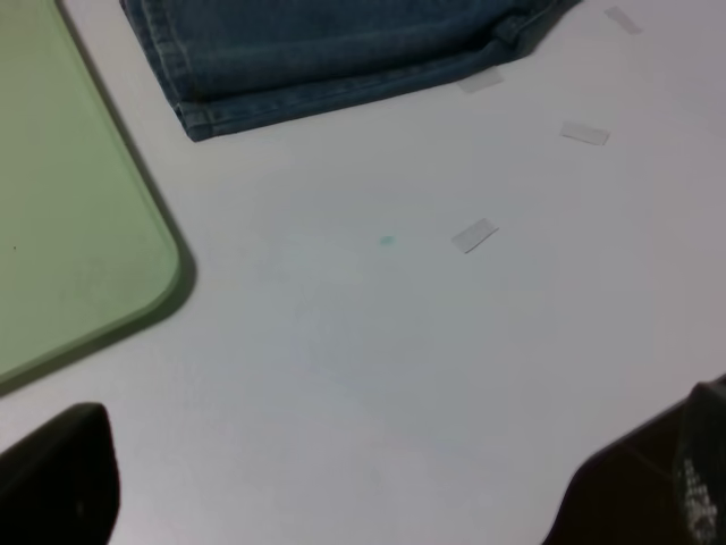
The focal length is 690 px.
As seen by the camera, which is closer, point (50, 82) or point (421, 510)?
point (421, 510)

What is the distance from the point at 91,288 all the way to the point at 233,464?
0.396ft

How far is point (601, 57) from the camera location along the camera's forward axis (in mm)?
460

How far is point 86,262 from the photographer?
14.42 inches

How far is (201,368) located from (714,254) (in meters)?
0.279

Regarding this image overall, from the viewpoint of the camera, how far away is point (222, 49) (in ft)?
1.328

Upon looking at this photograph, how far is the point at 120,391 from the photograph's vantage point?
1.096 feet

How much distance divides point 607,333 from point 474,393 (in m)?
0.078

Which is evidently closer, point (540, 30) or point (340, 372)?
point (340, 372)

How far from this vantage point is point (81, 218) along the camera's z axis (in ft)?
1.248

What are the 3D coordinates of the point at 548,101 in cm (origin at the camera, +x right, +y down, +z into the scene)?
(12.0, -10.4, 43.9)

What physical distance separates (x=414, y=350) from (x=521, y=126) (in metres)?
0.168

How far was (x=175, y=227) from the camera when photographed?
1.258 feet

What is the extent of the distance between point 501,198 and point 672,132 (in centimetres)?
12.1

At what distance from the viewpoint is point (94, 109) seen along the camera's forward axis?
421 millimetres

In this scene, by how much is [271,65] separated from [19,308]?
0.195 meters

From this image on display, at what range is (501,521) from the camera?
303mm

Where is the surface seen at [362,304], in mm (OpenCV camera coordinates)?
(2, 20, 360)

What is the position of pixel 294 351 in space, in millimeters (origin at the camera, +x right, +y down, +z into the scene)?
(-32, 43, 345)

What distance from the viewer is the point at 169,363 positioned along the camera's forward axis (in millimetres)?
342
